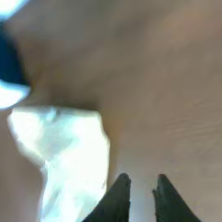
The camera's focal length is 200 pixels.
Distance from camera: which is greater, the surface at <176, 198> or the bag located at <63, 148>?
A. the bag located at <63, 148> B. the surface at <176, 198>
A. the bag located at <63, 148>
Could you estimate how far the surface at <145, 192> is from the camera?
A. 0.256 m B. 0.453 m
A. 0.256 m
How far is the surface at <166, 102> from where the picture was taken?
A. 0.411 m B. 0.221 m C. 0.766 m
B. 0.221 m
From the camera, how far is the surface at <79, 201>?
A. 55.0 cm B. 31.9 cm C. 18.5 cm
B. 31.9 cm
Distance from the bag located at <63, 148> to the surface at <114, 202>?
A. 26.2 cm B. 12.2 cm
A. 26.2 cm
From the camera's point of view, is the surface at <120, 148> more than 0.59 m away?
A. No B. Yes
A. No
